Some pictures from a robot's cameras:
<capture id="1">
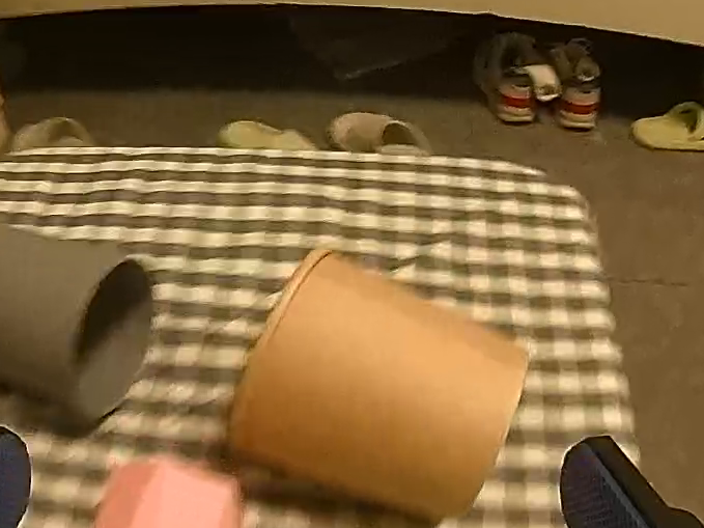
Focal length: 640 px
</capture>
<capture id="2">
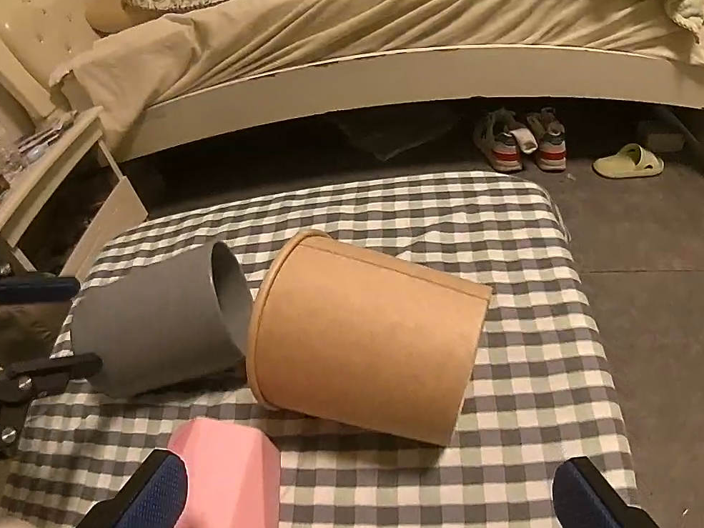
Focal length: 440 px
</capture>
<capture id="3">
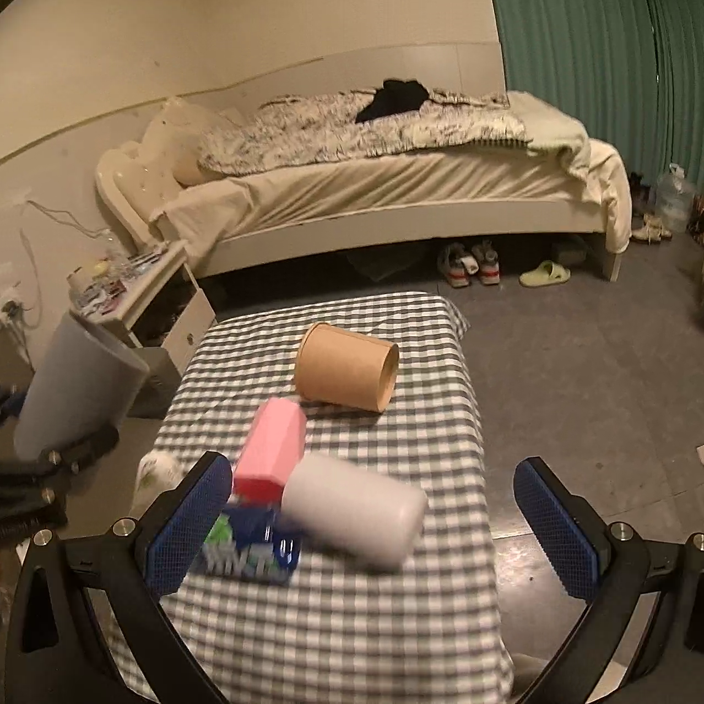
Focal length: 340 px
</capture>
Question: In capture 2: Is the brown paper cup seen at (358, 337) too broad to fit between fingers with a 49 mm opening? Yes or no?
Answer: yes

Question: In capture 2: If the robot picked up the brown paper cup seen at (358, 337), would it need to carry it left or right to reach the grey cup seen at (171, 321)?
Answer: left

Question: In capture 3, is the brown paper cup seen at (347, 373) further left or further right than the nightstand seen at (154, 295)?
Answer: right

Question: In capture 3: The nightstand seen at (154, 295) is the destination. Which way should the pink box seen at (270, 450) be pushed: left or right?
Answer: left

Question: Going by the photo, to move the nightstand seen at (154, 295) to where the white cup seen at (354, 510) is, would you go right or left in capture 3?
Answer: right

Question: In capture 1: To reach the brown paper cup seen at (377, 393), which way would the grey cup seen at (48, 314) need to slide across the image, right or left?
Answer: right

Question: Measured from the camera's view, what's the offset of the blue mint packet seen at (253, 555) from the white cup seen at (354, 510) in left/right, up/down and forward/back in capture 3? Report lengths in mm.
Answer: 77 to the left, 39 down, 13 back

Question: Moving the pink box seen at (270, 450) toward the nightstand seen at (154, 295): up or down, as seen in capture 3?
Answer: up

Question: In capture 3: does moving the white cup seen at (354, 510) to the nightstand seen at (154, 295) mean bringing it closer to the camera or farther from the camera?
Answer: farther

